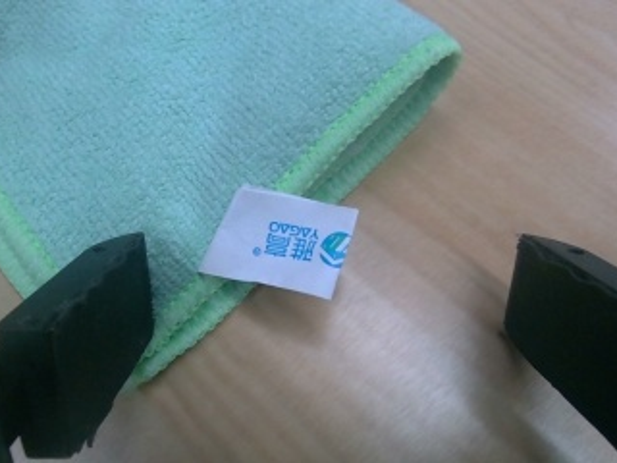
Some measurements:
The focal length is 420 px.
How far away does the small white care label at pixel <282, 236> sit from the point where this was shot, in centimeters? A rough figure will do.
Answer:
It's about 9 cm away.
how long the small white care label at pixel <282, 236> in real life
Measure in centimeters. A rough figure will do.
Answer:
3 cm or so.
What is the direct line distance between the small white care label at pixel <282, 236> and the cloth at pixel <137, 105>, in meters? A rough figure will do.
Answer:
That's roughly 0.05 m.
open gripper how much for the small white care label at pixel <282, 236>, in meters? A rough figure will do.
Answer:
roughly 0.02 m
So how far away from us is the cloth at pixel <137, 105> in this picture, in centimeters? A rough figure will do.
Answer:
Approximately 10 cm.
